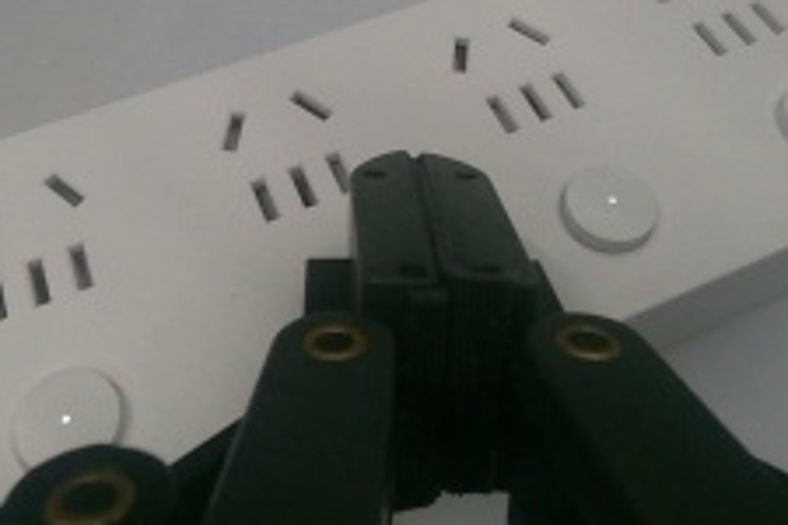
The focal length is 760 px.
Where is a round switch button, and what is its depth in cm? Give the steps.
Position in the image: (611, 208)
Opposite edges: (574, 175), (643, 244)
Size in pixels = √((643 − 574)² + (244 − 175)²) = 98 px
Real size ≈ 1.5 cm
Distance = focal length × real size / size in pixels = 760 × 1.5 / 98 = 11.6 cm
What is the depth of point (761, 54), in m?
0.14
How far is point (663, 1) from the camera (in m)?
0.14
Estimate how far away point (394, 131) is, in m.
0.13
